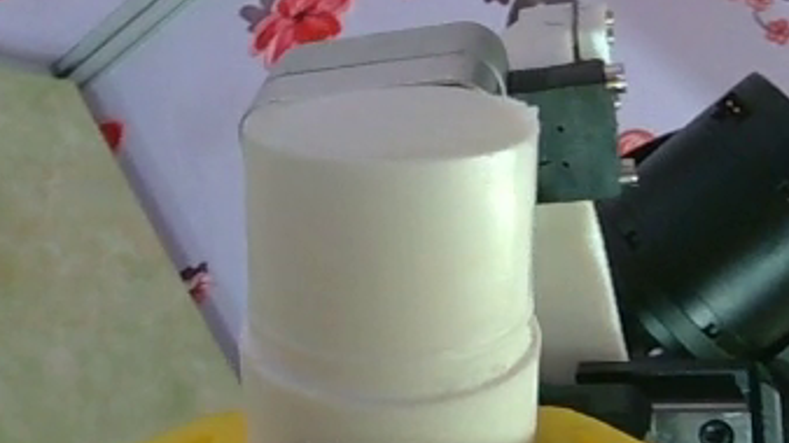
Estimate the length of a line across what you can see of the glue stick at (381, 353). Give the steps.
Physical span ~ 2.3 cm
Endpoints: (241, 353), (540, 353)
Span in the image = 540 - 241 = 299 px
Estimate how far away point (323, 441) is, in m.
0.066
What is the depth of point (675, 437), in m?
0.162
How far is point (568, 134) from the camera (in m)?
0.147
